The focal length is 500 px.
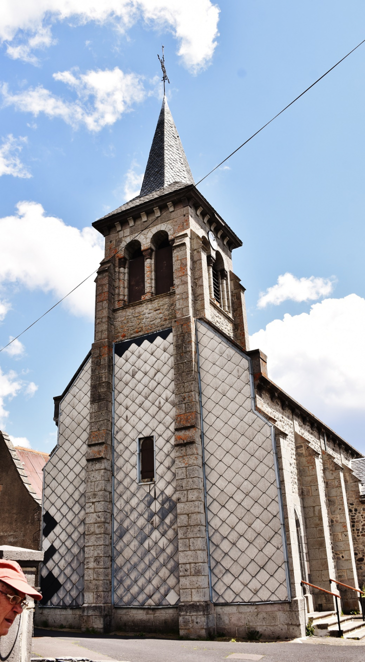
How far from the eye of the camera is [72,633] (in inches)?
480

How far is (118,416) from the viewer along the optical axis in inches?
591

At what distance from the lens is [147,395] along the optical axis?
1465 cm

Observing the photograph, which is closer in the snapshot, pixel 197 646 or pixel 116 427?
pixel 197 646

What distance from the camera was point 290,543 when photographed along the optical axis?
11.3 metres

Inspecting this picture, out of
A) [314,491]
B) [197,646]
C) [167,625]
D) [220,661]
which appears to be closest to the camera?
[220,661]

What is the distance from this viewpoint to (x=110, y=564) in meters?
13.4

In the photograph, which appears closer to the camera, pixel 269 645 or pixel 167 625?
pixel 269 645

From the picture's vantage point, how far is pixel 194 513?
12336 millimetres

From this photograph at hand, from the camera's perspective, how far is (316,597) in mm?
13797

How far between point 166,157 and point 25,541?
48.3 ft

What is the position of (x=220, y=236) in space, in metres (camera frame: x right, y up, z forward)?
(1.38, 3.47, 18.41)

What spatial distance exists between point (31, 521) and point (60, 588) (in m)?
2.39

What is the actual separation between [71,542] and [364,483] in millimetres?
11444

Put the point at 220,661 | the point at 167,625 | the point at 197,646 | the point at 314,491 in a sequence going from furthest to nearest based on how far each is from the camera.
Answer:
1. the point at 314,491
2. the point at 167,625
3. the point at 197,646
4. the point at 220,661

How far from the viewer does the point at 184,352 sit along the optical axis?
14.2 meters

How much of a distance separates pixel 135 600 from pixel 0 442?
7.67 meters

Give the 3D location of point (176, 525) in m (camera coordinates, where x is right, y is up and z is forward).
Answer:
(-0.14, -4.90, 12.67)

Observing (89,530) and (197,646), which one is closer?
(197,646)

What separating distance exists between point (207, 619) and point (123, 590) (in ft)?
8.68

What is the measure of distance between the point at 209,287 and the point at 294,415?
16.4 feet

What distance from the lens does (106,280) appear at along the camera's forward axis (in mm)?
16719

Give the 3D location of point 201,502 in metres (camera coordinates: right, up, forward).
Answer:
(0.48, -4.26, 12.53)
